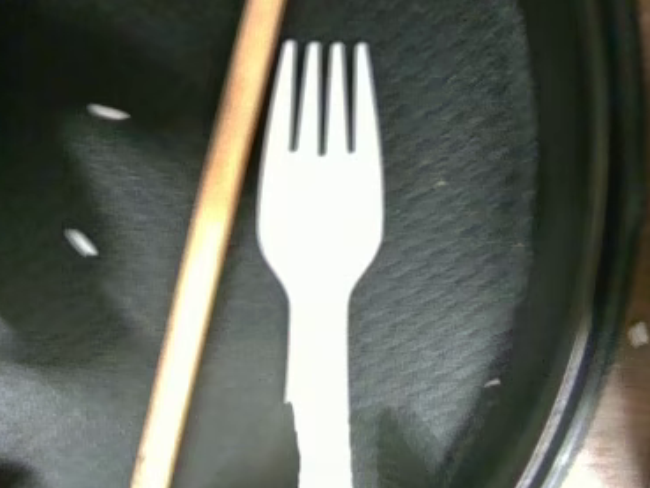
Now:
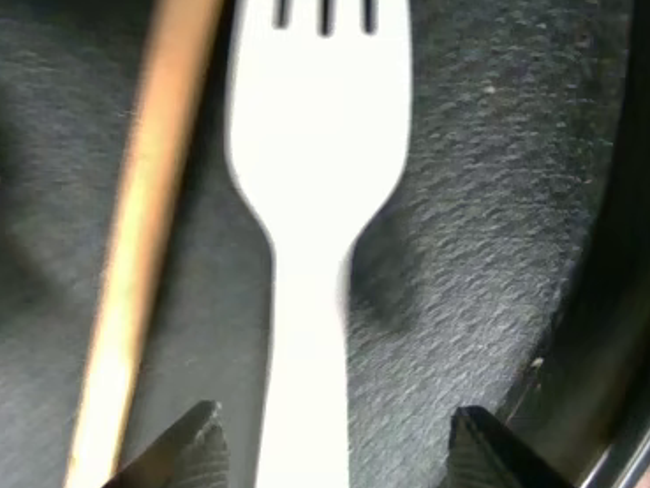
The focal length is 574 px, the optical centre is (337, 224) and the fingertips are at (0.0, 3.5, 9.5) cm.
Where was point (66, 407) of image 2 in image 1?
[136, 424]
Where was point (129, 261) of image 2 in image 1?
[187, 309]
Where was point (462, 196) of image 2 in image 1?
[426, 258]
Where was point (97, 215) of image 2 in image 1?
[164, 276]
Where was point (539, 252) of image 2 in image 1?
[486, 298]
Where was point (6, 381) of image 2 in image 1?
[93, 403]
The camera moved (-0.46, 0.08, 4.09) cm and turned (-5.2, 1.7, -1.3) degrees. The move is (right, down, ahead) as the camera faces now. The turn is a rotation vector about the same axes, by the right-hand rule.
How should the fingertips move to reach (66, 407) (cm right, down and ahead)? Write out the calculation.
In image 1: (136, 424)
Lens distortion: small
Corrected for the turn = (136, 424) rotated by (5.2, -1.7, 1.3) degrees = (118, 364)
Parallax in x = 118 - 66 = 52 px
Pixels from centre = 118 - 337 = -219 px
Depth = (focal length * move right - pixels from centre * move ahead) / parallax = (574 * (-0.46) - (-219) * 4.09) / 52 = (-264.04 - (-895.71)) / 52 = 631.67 / 52 = 12.1 cm
Right of the camera = (x - centre x) * depth / focal length = (66 - 337) * 12.1 / 574 = -5.7 cm
Down from the camera = (y - centre y) * depth / focal length = (407 - 224) * 12.1 / 574 = 3.9 cm
Offset = (right, down, depth) - fingertips = (-5.7, 3.9, 12.1) - (0.0, 3.5, 9.5) = (-5.7, 0.4, 2.6) cm
Between the fingers? no
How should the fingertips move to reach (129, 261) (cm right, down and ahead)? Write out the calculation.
In image 1: (187, 309)
Lens distortion: small
Corrected for the turn = (187, 309) rotated by (5.2, -1.7, 1.3) degrees = (169, 253)
Parallax in x = 169 - 129 = 40 px
Pixels from centre = 169 - 337 = -168 px
Depth = (focal length * move right - pixels from centre * move ahead) / parallax = (574 * (-0.46) - (-168) * 4.09) / 40 = (-264.04 - (-687.12)) / 40 = 423.08 / 40 = 10.6 cm
Right of the camera = (x - centre x) * depth / focal length = (129 - 337) * 10.6 / 574 = -3.8 cm
Down from the camera = (y - centre y) * depth / focal length = (261 - 224) * 10.6 / 574 = 0.7 cm
Offset = (right, down, depth) - fingertips = (-3.8, 0.7, 10.6) - (0.0, 3.5, 9.5) = (-3.8, -2.8, 1.1) cm
Between the fingers? no
